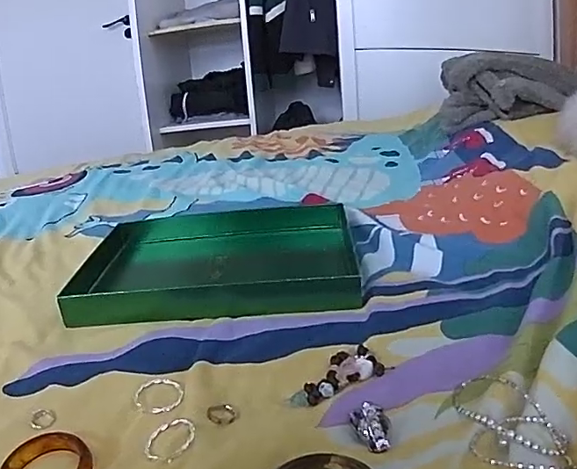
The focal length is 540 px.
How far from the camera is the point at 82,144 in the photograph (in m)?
2.546

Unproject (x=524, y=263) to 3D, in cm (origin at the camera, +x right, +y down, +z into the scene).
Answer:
(23.2, 2.3, 49.6)

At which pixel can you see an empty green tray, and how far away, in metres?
[211, 297], 0.493 metres

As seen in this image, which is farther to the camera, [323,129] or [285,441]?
[323,129]

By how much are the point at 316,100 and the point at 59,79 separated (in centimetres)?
131.3

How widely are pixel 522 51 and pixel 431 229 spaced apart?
1.340 m

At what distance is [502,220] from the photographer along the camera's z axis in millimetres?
582

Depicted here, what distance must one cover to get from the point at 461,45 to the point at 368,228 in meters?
1.297

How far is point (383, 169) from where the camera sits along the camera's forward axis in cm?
95.3

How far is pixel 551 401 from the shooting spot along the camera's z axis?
30.9 centimetres

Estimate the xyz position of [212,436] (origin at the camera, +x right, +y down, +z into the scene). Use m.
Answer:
(-0.053, 0.136, 0.347)

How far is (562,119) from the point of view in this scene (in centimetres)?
65.2

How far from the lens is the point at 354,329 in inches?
17.99

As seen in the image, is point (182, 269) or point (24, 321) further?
point (182, 269)

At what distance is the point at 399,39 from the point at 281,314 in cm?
144.5

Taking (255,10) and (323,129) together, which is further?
(255,10)

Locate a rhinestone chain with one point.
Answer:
(518, 435)

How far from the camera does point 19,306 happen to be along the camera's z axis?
0.569 meters

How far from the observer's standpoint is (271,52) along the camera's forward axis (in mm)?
1847
